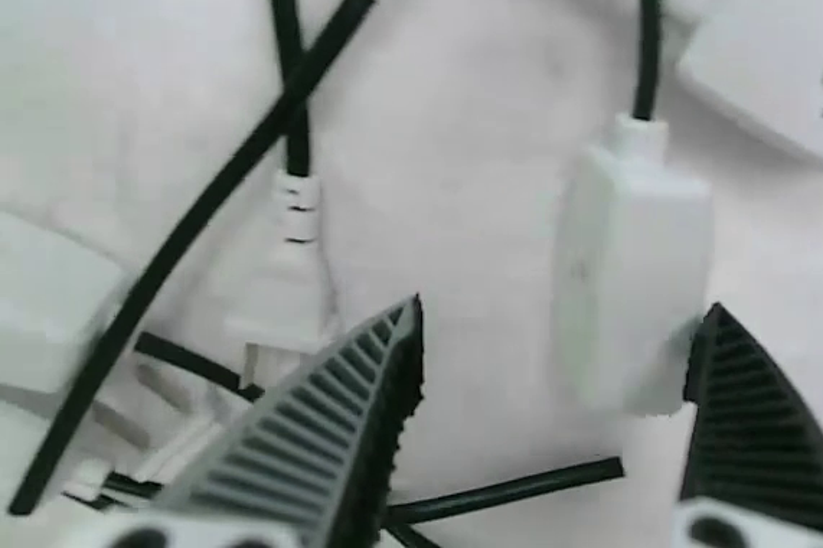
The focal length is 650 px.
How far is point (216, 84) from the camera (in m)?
0.120
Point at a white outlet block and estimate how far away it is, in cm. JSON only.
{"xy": [632, 277], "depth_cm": 11.6}
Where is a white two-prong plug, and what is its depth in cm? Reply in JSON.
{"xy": [283, 306], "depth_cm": 13.8}
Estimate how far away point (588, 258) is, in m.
0.122
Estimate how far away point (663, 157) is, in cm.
12.3
